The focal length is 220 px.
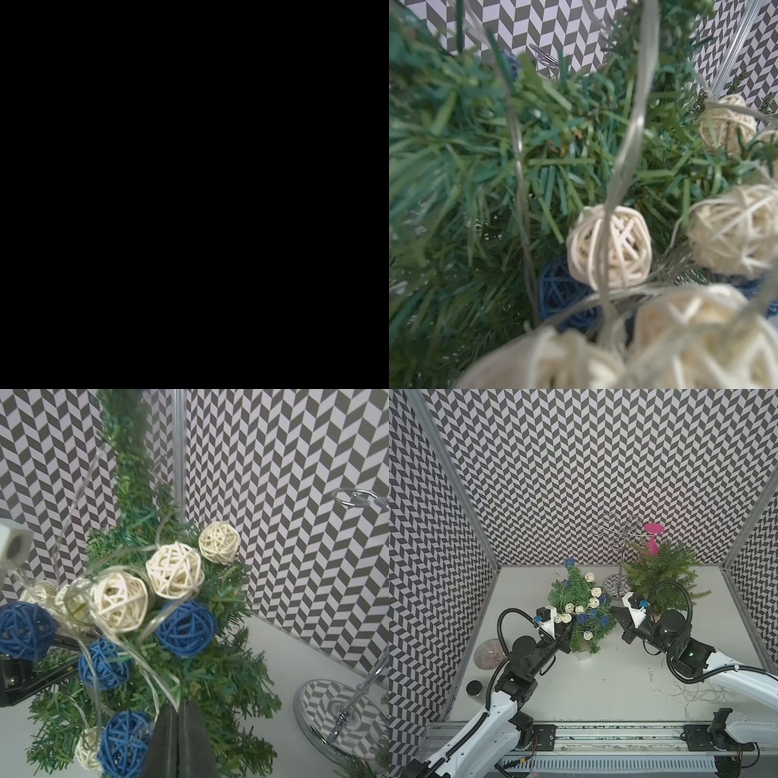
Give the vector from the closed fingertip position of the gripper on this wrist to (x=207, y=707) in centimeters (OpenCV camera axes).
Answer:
(1.9, 1.4, 3.4)

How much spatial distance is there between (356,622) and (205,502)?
1.554 feet

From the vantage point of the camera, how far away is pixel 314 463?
18.69 inches

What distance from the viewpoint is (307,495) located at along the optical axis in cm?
50.3

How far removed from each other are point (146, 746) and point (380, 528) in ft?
1.630

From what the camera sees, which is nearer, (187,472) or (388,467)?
(388,467)

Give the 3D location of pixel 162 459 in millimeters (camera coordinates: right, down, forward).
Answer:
(-111, -385, 727)

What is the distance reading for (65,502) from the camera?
535mm

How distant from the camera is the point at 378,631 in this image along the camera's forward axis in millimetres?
485

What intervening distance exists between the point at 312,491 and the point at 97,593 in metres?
0.519

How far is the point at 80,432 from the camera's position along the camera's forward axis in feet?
1.663

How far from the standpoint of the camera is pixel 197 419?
2.129 ft

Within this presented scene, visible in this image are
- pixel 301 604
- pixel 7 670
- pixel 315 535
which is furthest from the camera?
pixel 301 604

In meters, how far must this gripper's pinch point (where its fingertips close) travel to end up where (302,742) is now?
0.416

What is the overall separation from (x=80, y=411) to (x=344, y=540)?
637mm

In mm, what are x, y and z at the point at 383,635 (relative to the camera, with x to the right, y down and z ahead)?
(349, 93, 483)

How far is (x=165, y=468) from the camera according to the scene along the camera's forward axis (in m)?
0.744

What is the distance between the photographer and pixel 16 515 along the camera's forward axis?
1.518 ft

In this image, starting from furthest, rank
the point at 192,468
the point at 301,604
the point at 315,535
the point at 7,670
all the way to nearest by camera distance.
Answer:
1. the point at 192,468
2. the point at 301,604
3. the point at 315,535
4. the point at 7,670

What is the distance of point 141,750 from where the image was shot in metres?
0.095

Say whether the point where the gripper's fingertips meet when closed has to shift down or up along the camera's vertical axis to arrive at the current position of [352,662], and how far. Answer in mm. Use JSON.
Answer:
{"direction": "down", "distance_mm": 109}

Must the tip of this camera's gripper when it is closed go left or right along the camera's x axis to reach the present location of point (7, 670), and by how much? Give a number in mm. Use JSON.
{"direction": "left", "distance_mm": 133}

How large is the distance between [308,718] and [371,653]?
0.647 ft

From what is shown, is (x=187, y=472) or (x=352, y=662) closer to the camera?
(x=352, y=662)

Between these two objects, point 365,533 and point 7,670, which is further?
point 365,533

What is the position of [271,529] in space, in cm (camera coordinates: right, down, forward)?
(18.2, -12.4, 58.5)

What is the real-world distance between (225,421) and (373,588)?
0.483m
